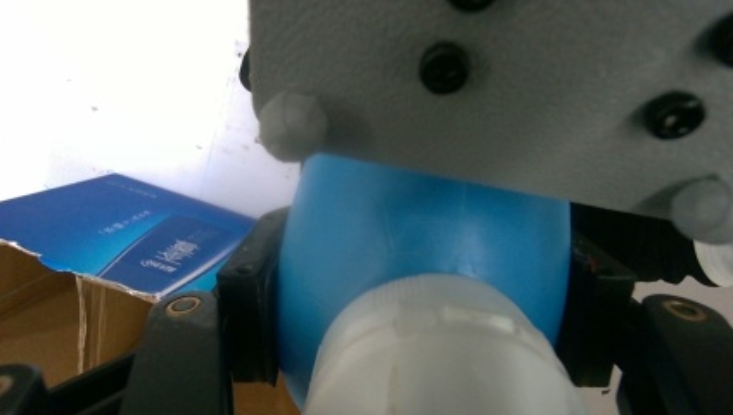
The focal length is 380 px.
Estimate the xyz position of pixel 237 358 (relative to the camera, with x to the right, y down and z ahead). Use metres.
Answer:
(-0.026, 0.031, 0.076)

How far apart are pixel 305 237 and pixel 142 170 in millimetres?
358

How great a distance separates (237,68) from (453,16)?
0.337m

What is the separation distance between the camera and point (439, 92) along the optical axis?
0.044 metres

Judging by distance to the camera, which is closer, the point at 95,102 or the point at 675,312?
the point at 675,312

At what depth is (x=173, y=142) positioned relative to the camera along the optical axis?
1.166 ft

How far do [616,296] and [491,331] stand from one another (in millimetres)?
37

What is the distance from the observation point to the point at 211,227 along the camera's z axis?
1.068ft

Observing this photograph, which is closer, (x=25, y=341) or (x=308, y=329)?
(x=308, y=329)

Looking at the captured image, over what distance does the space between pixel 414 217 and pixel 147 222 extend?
29.4 centimetres

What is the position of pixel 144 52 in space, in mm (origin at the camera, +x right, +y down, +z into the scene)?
(-199, -139, 333)

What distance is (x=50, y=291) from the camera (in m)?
0.322

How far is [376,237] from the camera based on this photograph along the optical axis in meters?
0.069

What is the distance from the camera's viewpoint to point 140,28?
1.075 ft

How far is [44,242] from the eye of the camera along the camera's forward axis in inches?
9.05

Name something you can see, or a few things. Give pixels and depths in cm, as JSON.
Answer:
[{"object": "white cap", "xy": [433, 363], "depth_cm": 4.8}, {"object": "blue bottle", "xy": [415, 234], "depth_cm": 6.8}, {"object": "box", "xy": [130, 234], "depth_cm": 27.2}]

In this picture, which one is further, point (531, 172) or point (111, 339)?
point (111, 339)

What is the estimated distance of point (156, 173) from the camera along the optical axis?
365mm
